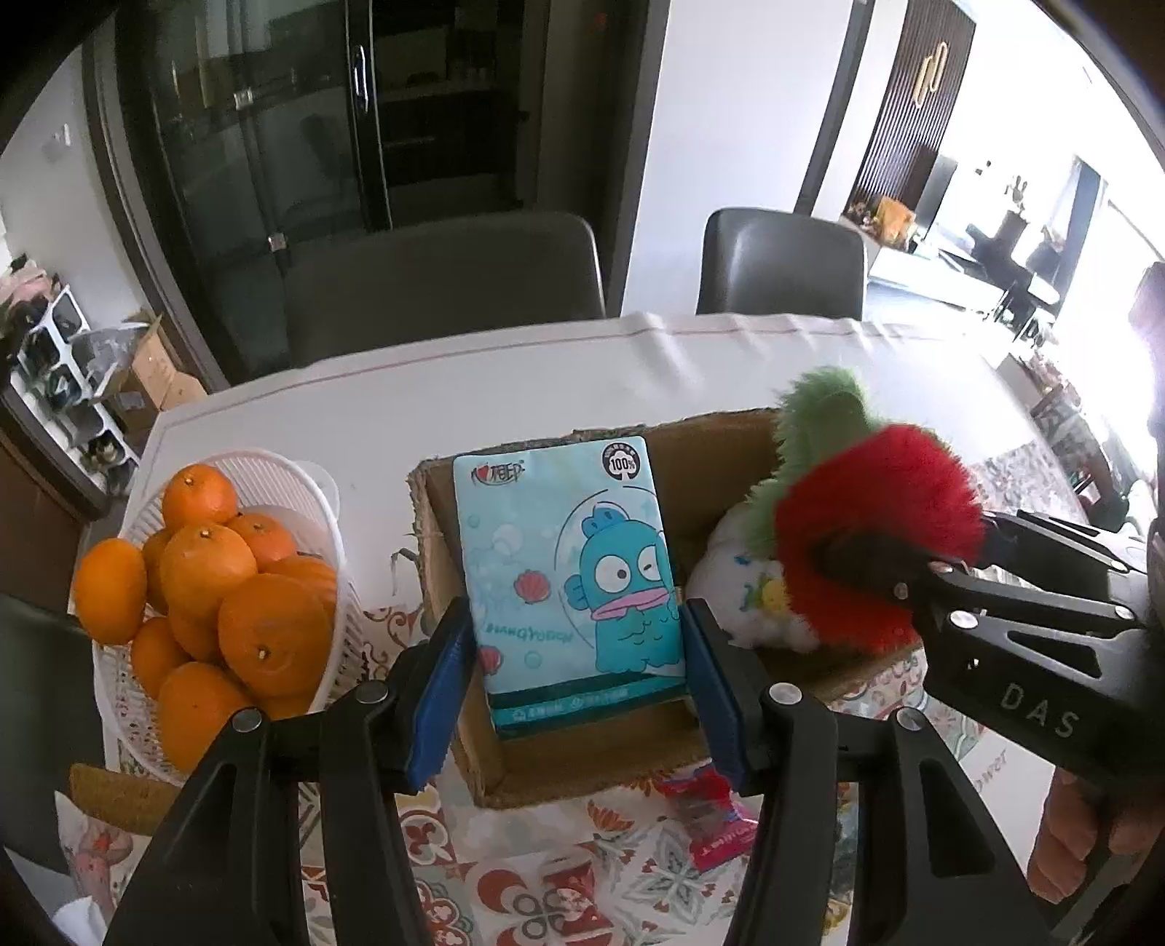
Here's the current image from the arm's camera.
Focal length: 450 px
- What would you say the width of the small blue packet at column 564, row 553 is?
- around 4.9cm
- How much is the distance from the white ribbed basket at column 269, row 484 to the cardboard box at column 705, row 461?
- around 31.6cm
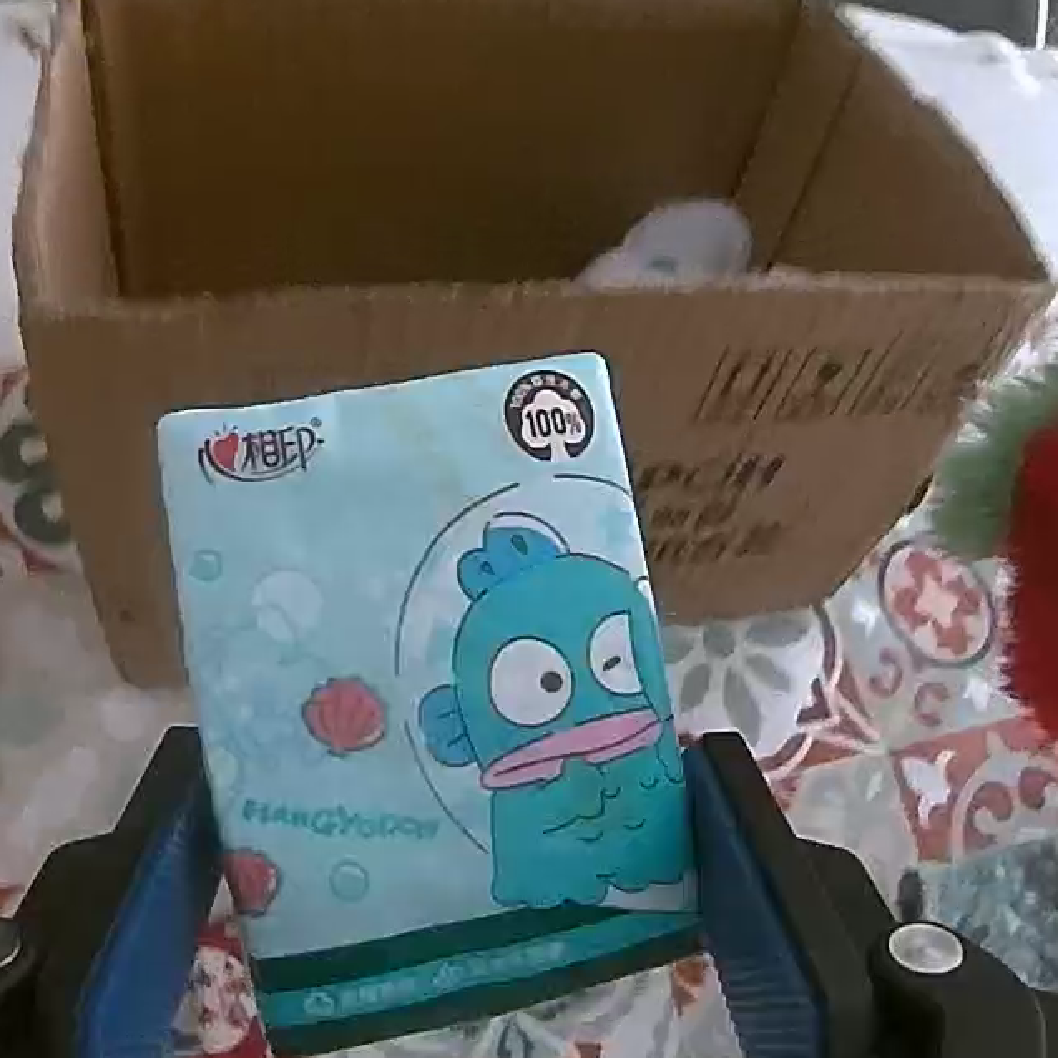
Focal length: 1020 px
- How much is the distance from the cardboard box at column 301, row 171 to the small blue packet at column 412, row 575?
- around 24.1cm
